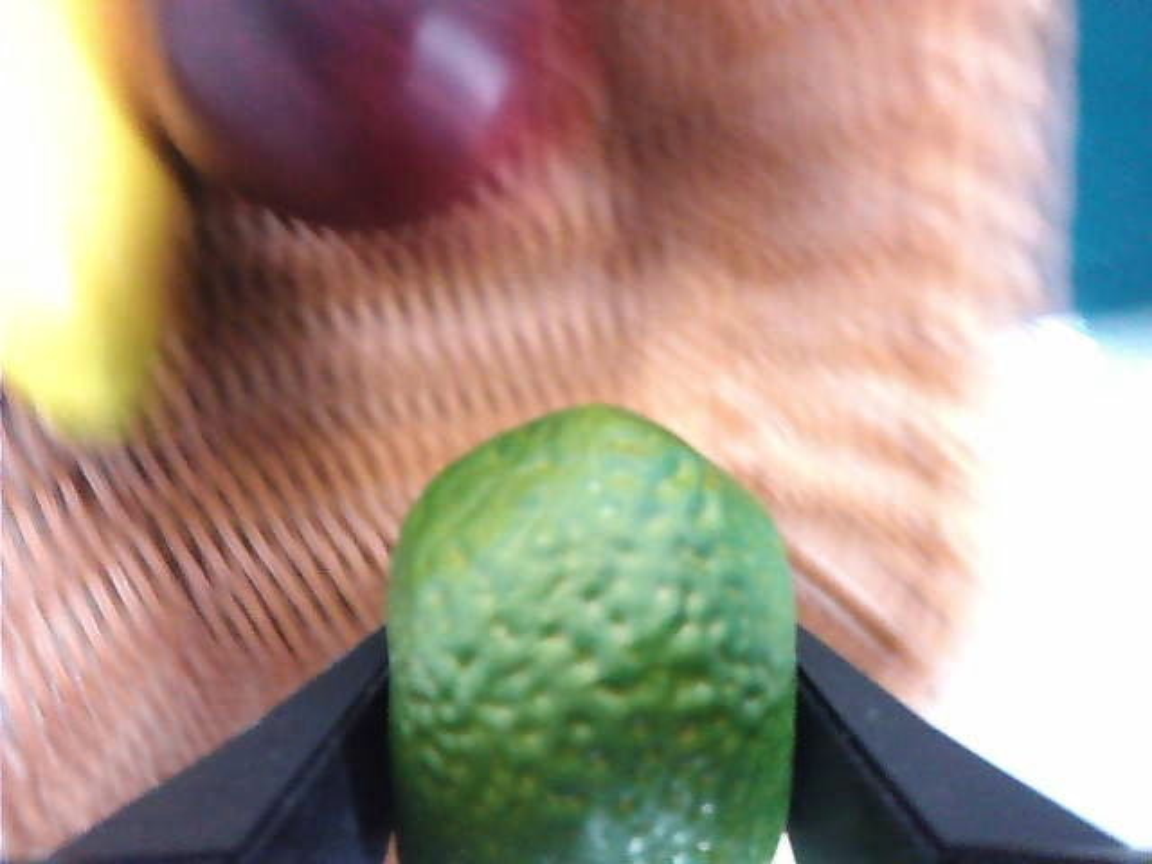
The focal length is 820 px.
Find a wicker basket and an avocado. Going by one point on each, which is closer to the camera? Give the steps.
Wicker basket: pixel (540, 362), depth ≈ 18.1 cm
Avocado: pixel (593, 638), depth ≈ 7.8 cm
Compare the depths: 7.8 < 18.1
Closer: avocado
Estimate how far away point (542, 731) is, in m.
0.077
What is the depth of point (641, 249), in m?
0.177
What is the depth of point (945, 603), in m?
0.149
